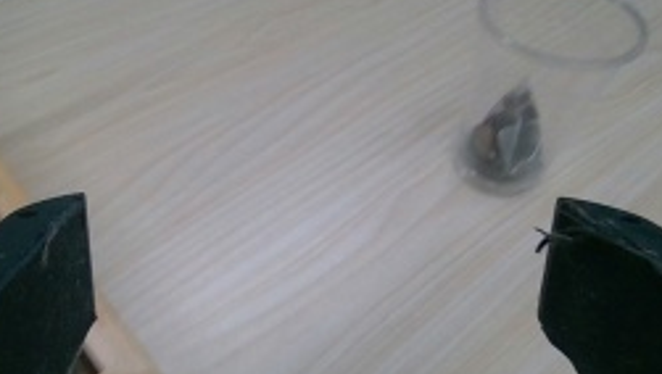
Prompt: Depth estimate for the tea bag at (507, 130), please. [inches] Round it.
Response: 11 inches

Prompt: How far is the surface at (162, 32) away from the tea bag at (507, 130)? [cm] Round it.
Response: 25 centimeters

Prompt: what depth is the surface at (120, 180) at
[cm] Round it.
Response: 30 centimeters

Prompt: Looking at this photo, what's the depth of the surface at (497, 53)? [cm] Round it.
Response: 26 centimeters

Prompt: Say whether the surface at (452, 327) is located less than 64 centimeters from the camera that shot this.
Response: Yes

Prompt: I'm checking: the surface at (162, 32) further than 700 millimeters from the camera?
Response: No

